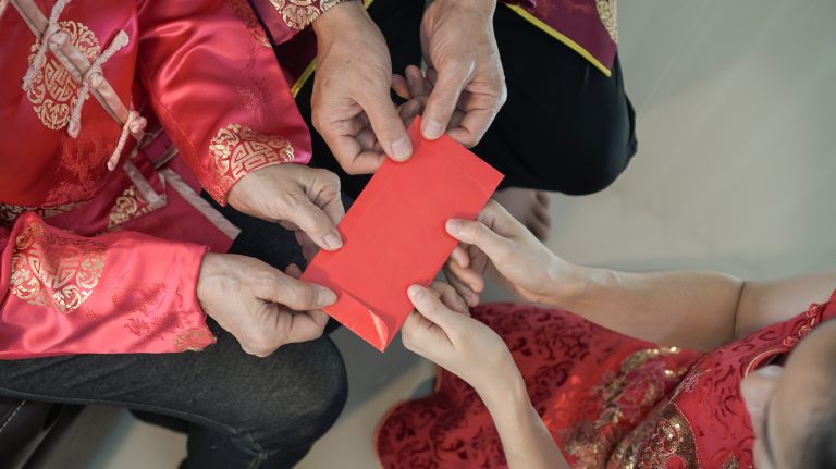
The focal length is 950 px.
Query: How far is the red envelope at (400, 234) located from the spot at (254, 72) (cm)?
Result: 20 cm
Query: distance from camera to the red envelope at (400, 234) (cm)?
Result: 73 cm
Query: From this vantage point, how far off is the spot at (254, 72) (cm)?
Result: 81 cm
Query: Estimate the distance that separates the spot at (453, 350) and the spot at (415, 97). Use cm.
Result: 23 cm
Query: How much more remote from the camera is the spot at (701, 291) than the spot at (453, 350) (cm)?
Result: 11 cm
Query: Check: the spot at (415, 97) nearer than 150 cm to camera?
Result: yes
